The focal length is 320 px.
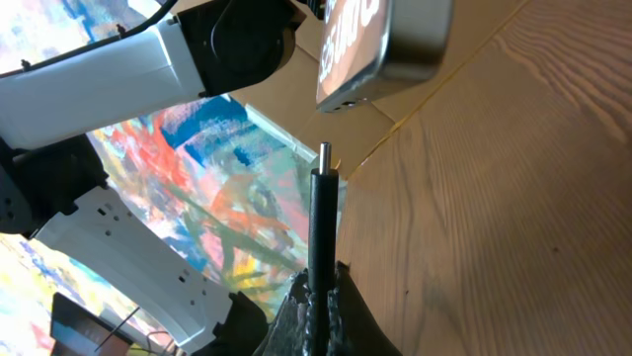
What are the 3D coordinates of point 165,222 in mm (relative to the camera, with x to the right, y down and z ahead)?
(-512, 161, 1108)

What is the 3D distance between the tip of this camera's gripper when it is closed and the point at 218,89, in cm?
16.8

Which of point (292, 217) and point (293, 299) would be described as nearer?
point (293, 299)

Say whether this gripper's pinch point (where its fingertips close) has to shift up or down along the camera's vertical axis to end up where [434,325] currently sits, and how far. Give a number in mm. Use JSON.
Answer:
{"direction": "down", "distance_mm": 109}

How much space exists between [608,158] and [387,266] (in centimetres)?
26.5

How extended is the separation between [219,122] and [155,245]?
57.9 centimetres

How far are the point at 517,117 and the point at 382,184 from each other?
0.276m

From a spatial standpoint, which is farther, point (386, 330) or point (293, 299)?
point (386, 330)

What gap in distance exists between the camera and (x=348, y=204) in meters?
0.722

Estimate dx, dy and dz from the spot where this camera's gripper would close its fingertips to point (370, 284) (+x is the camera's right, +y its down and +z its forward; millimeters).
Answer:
(81, 115, 352)

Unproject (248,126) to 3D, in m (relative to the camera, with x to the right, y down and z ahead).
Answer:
(-0.171, -0.134, 0.851)

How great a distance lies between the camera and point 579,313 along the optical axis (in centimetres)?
21.4

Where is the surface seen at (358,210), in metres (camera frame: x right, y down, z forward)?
(0.093, 0.068, 0.646)

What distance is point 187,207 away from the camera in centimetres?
104.8

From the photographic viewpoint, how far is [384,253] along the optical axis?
0.466m

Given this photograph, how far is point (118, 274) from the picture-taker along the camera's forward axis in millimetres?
302

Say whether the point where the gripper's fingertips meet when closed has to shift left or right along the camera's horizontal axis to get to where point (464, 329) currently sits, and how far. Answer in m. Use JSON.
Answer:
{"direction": "right", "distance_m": 0.133}

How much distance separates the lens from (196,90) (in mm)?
220

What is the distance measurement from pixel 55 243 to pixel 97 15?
757mm

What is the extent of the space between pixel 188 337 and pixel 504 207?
350 millimetres

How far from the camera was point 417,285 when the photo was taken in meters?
0.365

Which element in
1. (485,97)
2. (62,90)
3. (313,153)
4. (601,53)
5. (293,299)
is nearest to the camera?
(293,299)

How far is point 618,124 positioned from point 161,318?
1.513ft

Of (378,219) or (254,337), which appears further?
(378,219)

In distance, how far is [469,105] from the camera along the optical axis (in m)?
0.529

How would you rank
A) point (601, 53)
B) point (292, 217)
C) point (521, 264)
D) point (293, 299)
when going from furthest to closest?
point (292, 217)
point (601, 53)
point (521, 264)
point (293, 299)

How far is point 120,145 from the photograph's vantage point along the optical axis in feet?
3.175
